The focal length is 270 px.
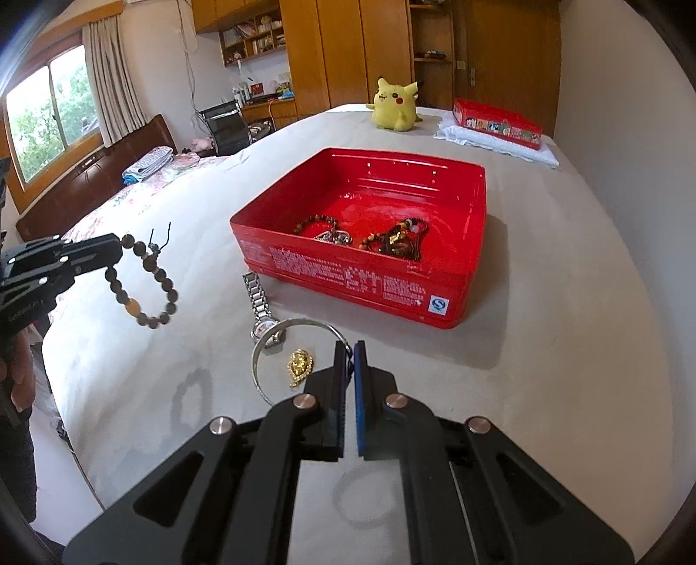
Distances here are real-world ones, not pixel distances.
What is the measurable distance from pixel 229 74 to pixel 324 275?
369.8 cm

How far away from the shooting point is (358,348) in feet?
0.38

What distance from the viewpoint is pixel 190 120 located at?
2.16 metres

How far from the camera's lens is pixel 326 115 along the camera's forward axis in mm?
893

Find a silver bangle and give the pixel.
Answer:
(279, 343)

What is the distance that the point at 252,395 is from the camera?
0.20 m

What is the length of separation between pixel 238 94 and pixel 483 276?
3469mm

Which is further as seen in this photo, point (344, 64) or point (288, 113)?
point (288, 113)

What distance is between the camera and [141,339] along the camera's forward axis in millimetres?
244

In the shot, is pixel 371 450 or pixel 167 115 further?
pixel 167 115

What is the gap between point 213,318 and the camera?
0.26m

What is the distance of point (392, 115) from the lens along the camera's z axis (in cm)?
62.5

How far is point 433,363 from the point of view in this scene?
0.674 ft

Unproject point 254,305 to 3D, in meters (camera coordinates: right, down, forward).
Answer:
(-0.097, 0.021, 0.262)

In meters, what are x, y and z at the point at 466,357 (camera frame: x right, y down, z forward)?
(0.099, 0.061, 0.205)

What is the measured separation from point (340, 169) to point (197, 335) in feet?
1.08

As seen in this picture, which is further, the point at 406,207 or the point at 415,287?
the point at 406,207

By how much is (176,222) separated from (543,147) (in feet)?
3.14
